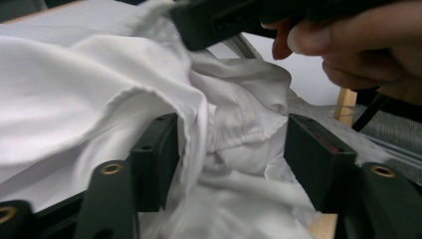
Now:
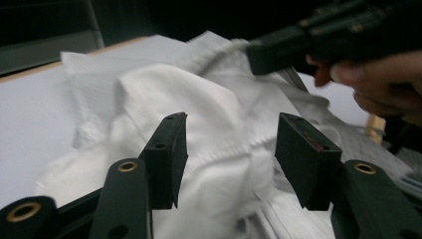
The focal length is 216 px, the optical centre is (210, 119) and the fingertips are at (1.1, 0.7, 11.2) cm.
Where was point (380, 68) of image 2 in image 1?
[351, 30]
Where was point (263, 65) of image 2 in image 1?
[196, 35]
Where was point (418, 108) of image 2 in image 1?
[398, 78]
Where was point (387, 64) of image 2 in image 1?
[361, 24]
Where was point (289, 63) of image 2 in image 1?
[232, 29]
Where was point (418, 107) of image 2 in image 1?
[398, 77]
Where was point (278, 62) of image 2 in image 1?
[214, 29]
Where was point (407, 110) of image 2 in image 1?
[385, 81]
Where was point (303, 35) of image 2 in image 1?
out of view
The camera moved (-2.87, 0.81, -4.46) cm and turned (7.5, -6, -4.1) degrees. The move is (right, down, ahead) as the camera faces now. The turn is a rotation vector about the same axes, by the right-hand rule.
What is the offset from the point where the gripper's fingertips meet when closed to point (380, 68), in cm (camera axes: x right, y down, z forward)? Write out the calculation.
In image 1: (351, 30)
Lens distortion: small
Without the rotation = (351, 30) rotated by (-7.5, 6, 4.1) degrees = (384, 67)
Shift in x = 384 - 380 = 4 px, too small to triangulate
Estimated depth ≈ 15.1 cm
Right of the camera ≈ 12.1 cm
Down from the camera ≈ -3.6 cm
Offset = (right, down, depth) - fingertips = (12.1, -3.6, 15.1) - (1.1, 0.7, 11.2) = (11.0, -4.3, 3.9) cm
Would the fingertips close on that exact spot? no
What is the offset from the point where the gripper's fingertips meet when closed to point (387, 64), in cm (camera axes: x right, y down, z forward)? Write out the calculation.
In image 1: (361, 24)
Lens distortion: small
Without the rotation = (361, 24) rotated by (-7.5, 6, 4.1) degrees = (395, 62)
Shift in x = 395 - 387 = 8 px, too small to triangulate
Estimated depth ≈ 14.9 cm
Right of the camera ≈ 12.4 cm
Down from the camera ≈ -3.8 cm
Offset = (right, down, depth) - fingertips = (12.4, -3.8, 14.9) - (1.1, 0.7, 11.2) = (11.3, -4.5, 3.7) cm
Would the fingertips close on that exact spot? no
